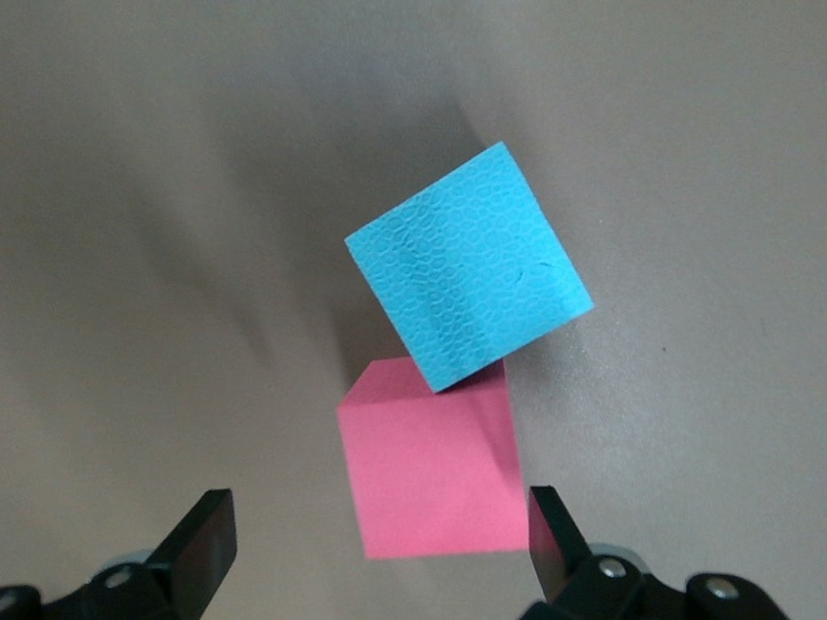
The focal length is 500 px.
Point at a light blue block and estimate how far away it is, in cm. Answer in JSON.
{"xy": [472, 277], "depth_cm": 15.6}
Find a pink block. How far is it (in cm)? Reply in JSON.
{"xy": [432, 457], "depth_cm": 17.0}
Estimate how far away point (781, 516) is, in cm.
21.7
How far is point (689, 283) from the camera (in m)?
0.206
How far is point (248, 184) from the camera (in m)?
0.221
